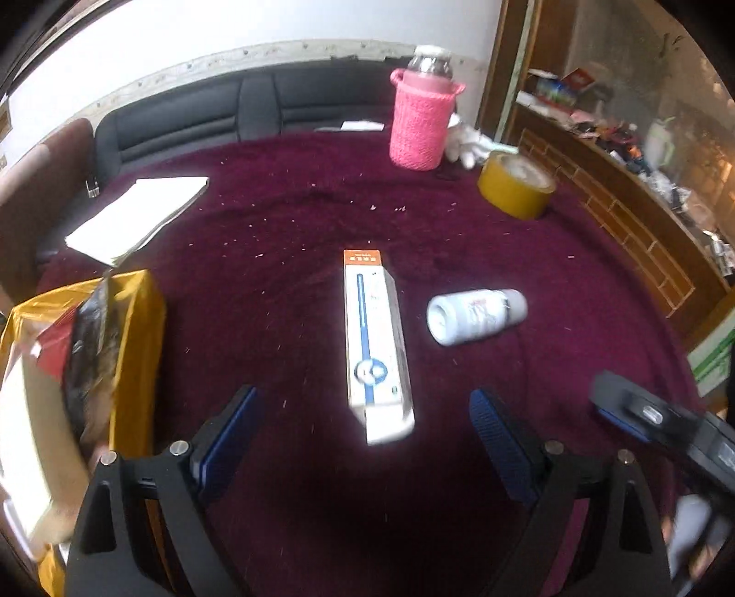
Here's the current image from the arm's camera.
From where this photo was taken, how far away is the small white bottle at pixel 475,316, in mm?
179 mm
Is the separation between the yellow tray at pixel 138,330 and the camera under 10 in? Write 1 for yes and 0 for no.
1
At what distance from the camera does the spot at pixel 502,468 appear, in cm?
7.4 cm
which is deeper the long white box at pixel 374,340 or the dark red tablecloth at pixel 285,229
The dark red tablecloth
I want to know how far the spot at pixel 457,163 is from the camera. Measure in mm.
407 mm
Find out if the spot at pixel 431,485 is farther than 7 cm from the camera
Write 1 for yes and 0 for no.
1
